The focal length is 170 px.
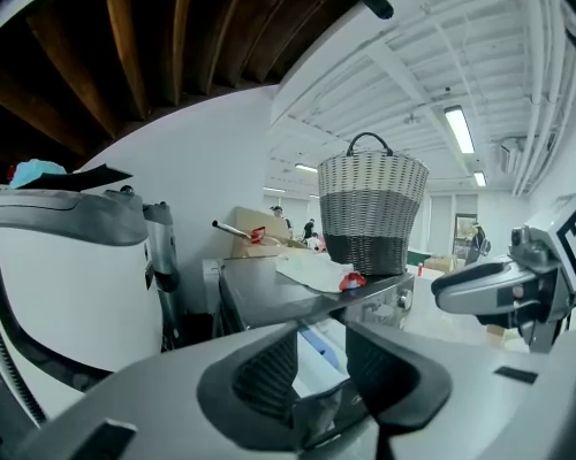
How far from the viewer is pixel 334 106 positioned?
201.0 centimetres

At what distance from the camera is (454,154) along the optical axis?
1.985 meters

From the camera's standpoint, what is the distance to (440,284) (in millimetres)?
140

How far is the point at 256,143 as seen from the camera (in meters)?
1.709

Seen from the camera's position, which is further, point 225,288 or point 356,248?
point 356,248

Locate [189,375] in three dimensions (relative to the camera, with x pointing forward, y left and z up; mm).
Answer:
(52, 41, -55)

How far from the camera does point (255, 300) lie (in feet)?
1.180

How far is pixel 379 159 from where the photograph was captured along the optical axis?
1.528ft

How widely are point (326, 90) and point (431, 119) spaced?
1.312 metres

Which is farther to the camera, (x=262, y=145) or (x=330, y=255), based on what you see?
(x=262, y=145)

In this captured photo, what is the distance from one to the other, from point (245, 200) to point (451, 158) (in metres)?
3.768

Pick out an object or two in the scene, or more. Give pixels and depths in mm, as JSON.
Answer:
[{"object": "drawer", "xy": [316, 344], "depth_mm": 287}]

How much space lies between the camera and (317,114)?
2.271 meters

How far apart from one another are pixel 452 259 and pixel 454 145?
273.2cm

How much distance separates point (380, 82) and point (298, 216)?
14.550 feet

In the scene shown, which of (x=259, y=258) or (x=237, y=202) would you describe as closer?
(x=259, y=258)

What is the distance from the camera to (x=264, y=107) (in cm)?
167.4

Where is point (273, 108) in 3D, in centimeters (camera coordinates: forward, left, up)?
(188.8, 22.0, 146.8)
